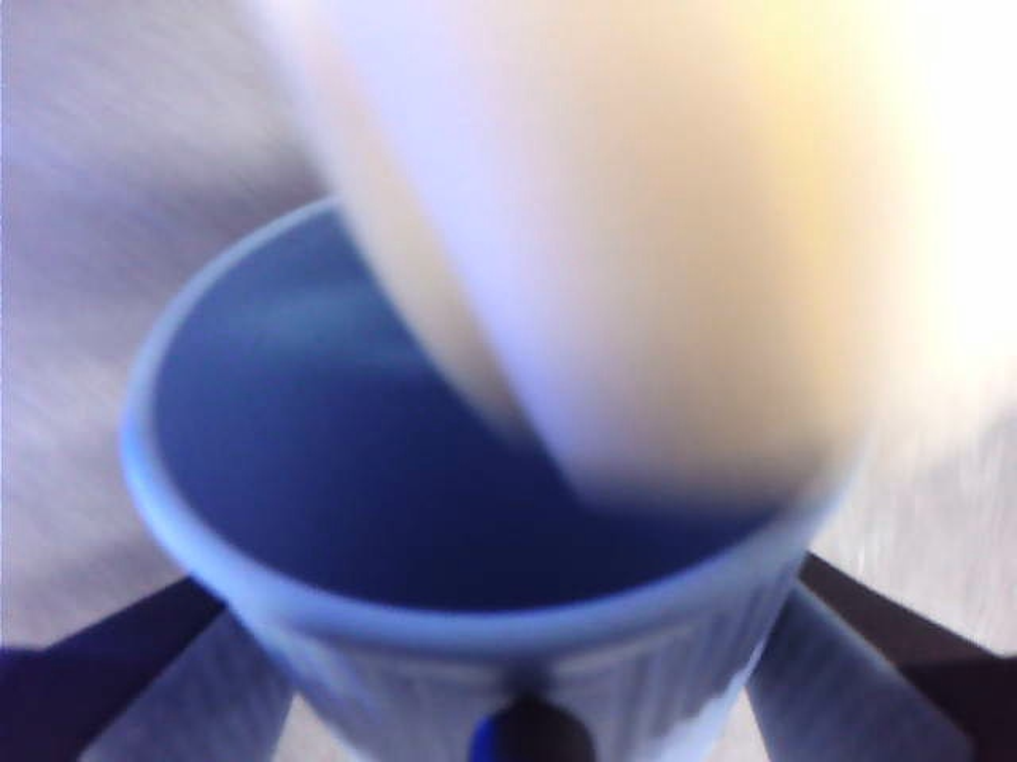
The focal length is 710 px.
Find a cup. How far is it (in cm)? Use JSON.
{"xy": [415, 562], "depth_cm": 12.6}
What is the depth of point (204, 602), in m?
0.076
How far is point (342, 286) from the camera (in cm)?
10.5
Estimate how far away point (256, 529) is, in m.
0.094
